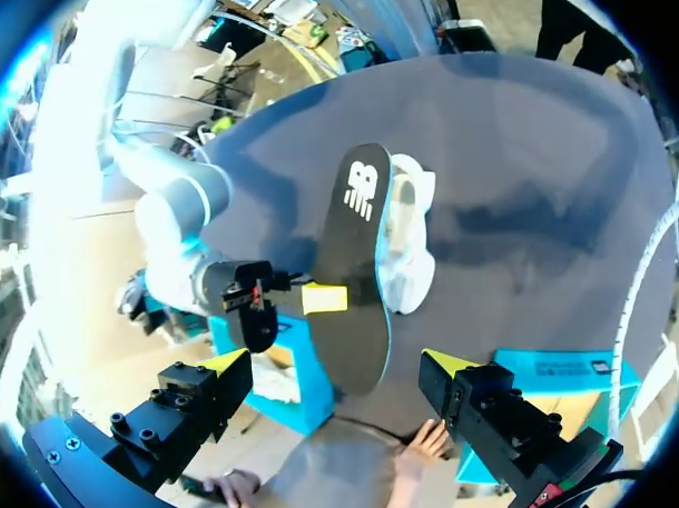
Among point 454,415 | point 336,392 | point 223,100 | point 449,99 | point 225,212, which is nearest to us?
point 454,415

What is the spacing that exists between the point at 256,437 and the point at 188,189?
85.38 inches

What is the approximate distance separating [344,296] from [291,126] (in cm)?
54.0

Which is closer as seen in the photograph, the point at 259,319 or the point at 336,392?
the point at 259,319

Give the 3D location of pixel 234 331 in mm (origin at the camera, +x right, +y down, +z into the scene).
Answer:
(-123, 90, 245)

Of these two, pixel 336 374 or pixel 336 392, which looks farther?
pixel 336 392

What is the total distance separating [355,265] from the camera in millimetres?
207

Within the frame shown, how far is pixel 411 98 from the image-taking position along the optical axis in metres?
0.404

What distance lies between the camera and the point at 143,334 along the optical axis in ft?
5.456

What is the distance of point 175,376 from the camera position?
0.192 ft

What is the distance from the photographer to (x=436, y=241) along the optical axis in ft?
1.396

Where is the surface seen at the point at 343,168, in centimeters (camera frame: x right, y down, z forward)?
(0.4, -8.6, 22.5)

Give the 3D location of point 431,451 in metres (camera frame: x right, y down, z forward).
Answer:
(0.233, 0.489, 0.397)

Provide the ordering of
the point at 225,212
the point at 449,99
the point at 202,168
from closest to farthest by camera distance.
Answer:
the point at 202,168 → the point at 449,99 → the point at 225,212

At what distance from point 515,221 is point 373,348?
35.5 cm

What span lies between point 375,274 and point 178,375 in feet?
0.538

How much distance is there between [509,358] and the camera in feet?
1.102

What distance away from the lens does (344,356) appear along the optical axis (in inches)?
8.69

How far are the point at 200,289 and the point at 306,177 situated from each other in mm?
389

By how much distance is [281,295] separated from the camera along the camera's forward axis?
8.74 inches

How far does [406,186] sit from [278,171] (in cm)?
36.1

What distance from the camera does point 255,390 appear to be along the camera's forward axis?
0.617m
